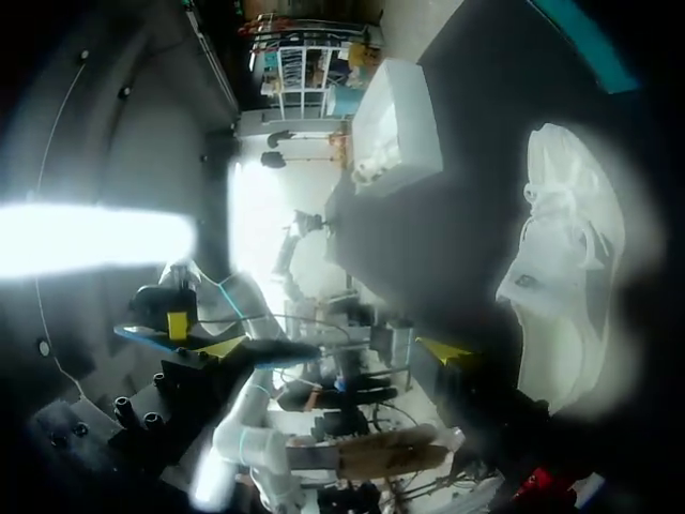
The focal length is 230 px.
Need depth of the spot at pixel (305,423) from the camera. [cm] -> Somewhere near 375 cm.
Depth-wise, how much farther is the spot at pixel (305,155) than the spot at pixel (416,217)? [cm] -> Around 397 cm, I think.
distance camera the spot at pixel (170,141)
[cm] -> Close to 260 cm.
The spot at pixel (249,443) or the spot at pixel (399,397): which one is nearer the camera? -> The spot at pixel (249,443) is the nearer one.
